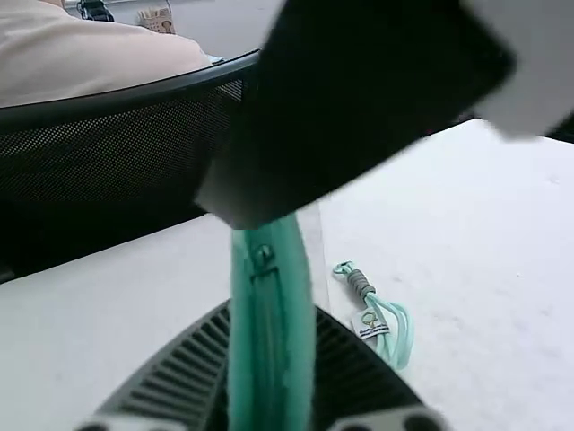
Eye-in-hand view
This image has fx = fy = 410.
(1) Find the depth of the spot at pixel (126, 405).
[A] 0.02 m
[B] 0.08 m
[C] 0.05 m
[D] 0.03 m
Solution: B
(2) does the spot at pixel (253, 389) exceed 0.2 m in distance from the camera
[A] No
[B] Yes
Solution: A
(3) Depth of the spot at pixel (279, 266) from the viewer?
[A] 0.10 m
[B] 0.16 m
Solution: A
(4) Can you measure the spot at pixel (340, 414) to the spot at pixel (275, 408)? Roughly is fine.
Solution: 0.02 m
